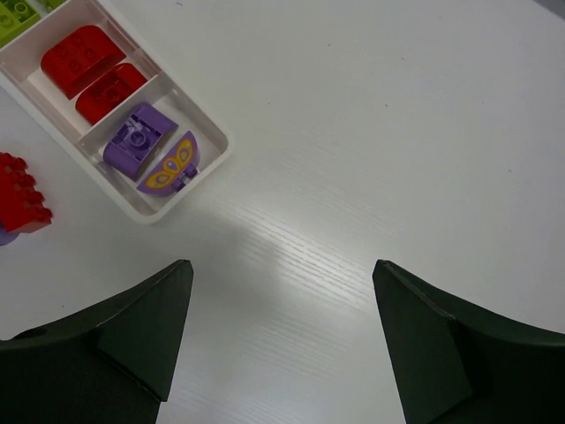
Operator: Of two statements, 'the small red lego at (77, 61) is left of the centre' and 'the small red lego at (77, 61) is right of the centre', which is true, the second or the first?
Robot: the first
Operator: Would moving the gripper right in the camera's view bring it closer to the yellow-green lego at (20, 19)?
Robot: no
